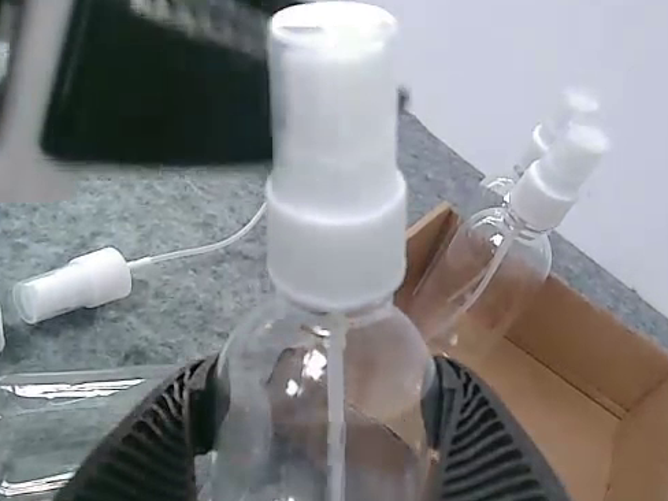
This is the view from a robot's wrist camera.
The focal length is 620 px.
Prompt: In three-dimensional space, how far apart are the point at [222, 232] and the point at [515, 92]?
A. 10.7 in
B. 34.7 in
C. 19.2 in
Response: A. 10.7 in

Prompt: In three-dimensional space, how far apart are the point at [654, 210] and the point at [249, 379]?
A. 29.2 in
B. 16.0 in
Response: B. 16.0 in

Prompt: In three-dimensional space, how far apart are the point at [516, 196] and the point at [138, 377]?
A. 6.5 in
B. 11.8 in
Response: A. 6.5 in

